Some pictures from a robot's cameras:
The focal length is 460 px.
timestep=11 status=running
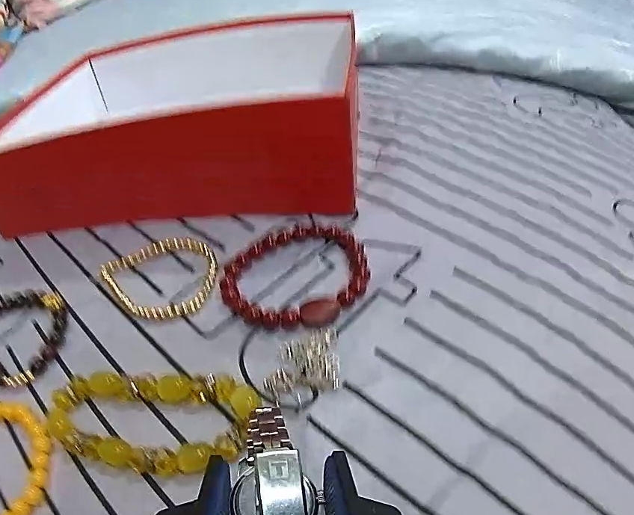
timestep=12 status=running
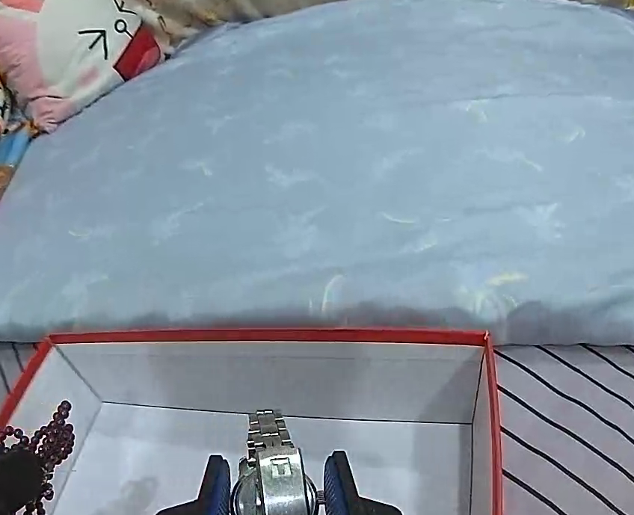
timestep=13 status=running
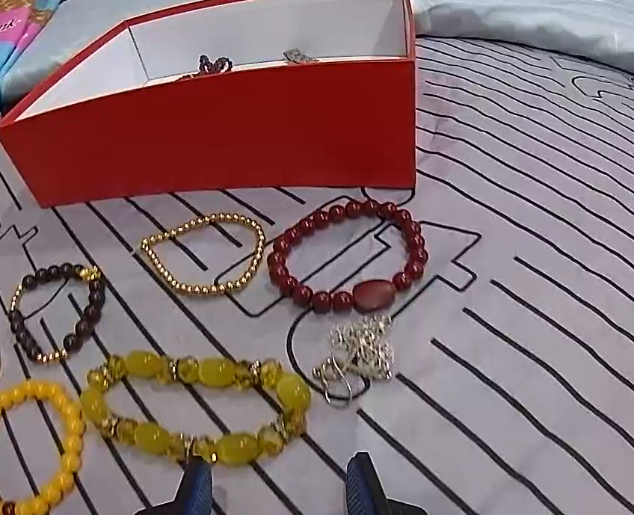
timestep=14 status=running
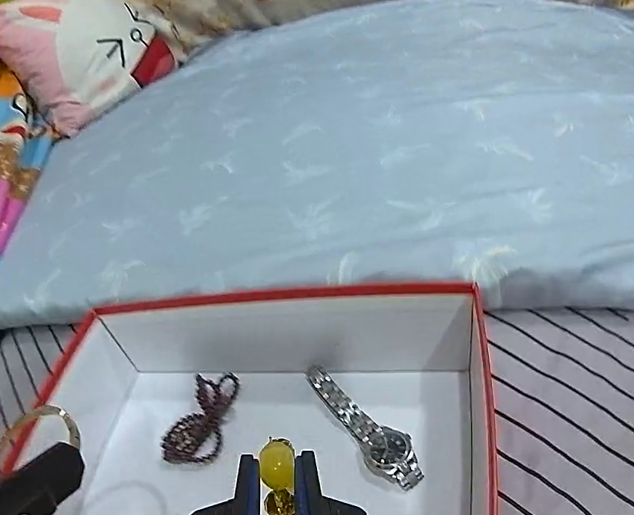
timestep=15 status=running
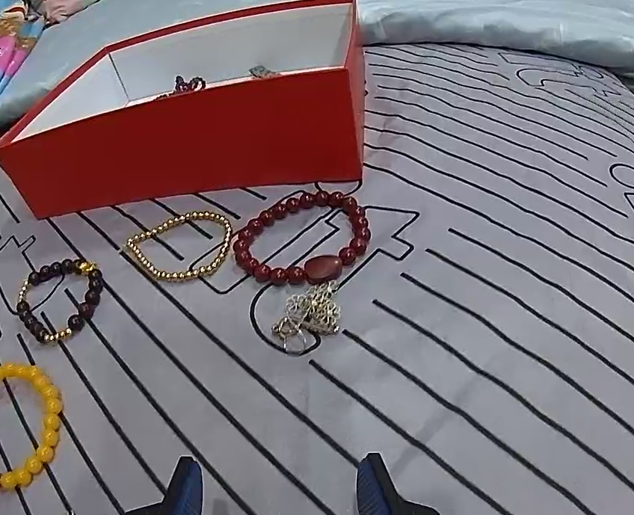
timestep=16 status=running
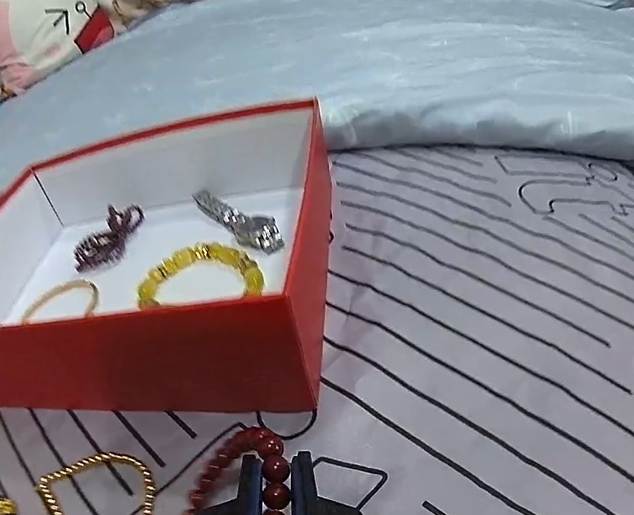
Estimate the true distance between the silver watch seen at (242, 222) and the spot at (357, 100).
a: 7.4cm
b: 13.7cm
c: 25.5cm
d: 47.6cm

b

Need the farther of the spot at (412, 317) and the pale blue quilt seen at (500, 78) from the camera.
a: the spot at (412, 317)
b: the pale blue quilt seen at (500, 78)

b

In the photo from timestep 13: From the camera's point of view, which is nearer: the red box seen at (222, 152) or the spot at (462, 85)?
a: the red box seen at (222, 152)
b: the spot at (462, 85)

a

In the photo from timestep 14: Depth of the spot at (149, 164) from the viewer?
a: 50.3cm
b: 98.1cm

a

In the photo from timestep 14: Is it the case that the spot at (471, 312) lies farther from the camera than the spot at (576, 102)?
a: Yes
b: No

b

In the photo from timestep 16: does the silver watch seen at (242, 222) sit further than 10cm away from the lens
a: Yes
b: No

a

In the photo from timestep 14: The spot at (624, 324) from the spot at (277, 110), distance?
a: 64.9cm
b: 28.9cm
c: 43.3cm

c

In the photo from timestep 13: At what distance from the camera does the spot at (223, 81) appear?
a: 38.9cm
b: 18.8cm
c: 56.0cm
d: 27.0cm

b

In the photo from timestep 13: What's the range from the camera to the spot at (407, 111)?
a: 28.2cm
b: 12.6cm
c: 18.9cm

c

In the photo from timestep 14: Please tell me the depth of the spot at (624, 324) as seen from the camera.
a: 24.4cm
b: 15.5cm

a

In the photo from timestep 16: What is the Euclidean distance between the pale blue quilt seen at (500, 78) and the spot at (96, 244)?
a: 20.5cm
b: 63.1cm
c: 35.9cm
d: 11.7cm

c

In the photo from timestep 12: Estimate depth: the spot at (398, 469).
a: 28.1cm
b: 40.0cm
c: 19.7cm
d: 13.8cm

c

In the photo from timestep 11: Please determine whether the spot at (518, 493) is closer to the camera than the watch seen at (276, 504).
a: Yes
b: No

b

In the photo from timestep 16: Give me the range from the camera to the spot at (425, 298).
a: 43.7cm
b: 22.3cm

b

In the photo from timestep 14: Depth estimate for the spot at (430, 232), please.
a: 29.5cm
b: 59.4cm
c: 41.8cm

a

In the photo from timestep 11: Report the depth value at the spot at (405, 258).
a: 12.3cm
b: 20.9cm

b

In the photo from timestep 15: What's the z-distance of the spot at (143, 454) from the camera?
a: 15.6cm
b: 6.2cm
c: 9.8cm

a

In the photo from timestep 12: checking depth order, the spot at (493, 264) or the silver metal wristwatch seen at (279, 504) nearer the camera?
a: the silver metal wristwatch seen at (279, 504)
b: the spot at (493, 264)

a

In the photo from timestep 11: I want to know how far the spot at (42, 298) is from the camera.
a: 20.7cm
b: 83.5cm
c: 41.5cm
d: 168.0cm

a

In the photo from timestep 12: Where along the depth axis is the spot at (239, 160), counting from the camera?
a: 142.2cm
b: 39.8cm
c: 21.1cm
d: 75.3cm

b

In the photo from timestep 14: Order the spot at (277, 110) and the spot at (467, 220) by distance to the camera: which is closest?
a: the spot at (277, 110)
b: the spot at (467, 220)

b

